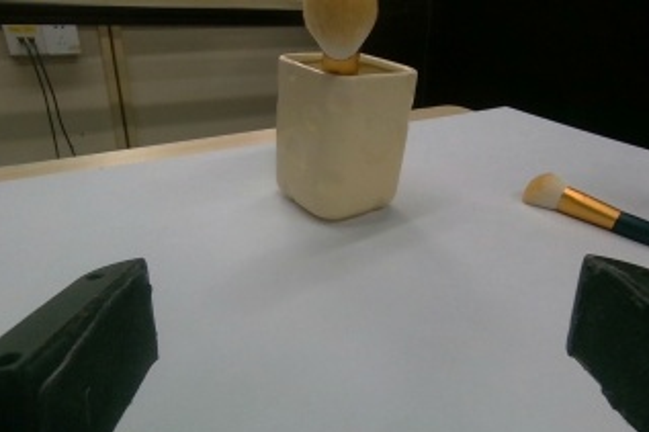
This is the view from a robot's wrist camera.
In a left-to-right mirrored copy of this picture, which half holds the brush seen at (551,195): left or right?
=> left
Using column numbers that increase to the right, is the column of the brush seen at (551,195) the bigger number compared with the beige cup seen at (342,111)?
=> yes
